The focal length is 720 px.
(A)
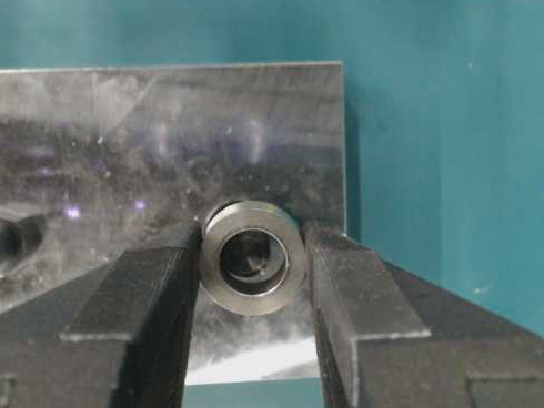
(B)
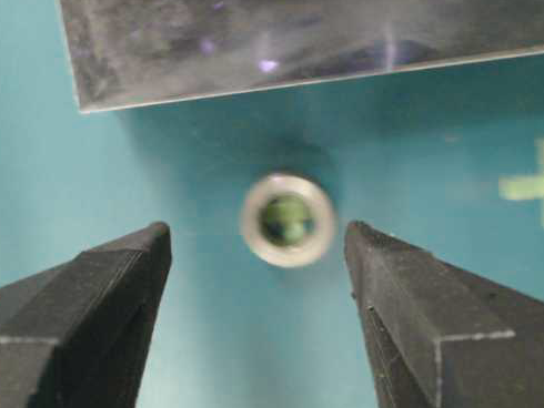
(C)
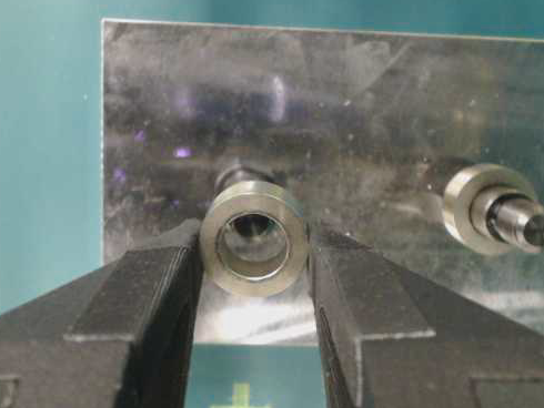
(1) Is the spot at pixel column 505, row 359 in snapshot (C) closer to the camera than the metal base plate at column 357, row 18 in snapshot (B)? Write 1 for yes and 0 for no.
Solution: 1
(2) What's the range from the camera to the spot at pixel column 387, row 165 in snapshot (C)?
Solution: 22.7 centimeters
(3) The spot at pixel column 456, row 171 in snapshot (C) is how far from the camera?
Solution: 22.8 centimeters
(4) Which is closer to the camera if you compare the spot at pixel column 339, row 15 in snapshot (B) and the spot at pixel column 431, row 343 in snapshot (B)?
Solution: The spot at pixel column 431, row 343 in snapshot (B)
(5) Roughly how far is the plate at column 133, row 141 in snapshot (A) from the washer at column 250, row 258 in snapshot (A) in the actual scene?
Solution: 6.9 centimeters
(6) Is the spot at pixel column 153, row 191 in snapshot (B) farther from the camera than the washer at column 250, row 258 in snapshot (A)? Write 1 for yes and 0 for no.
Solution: 1
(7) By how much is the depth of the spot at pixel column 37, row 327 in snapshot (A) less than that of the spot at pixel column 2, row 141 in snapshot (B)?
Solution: 11.2 centimeters
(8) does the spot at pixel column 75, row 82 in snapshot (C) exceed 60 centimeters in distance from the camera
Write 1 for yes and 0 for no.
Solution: 0
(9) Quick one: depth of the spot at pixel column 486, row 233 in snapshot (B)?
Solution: 20.0 centimeters
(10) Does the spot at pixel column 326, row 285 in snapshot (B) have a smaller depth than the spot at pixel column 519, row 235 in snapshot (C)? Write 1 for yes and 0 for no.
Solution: 0
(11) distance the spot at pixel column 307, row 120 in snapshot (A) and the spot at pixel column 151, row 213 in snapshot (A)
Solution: 5.6 centimeters
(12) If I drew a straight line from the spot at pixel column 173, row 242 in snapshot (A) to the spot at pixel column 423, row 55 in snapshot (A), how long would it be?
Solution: 14.8 centimeters
